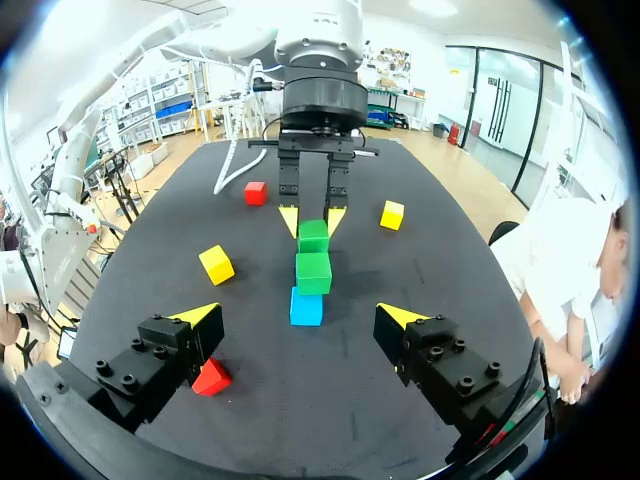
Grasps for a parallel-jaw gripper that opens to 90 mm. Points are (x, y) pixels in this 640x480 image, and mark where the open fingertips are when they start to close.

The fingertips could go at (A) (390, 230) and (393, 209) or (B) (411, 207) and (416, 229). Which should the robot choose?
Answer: A

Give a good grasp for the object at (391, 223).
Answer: [[375, 214], [405, 223]]

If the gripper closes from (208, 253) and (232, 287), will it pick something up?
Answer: Yes

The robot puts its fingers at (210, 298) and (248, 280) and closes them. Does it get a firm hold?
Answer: No

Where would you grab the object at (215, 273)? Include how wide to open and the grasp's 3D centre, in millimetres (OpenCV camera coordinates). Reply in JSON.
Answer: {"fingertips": [[201, 279], [235, 259]], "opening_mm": 51, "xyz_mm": [-108, 46, 244]}

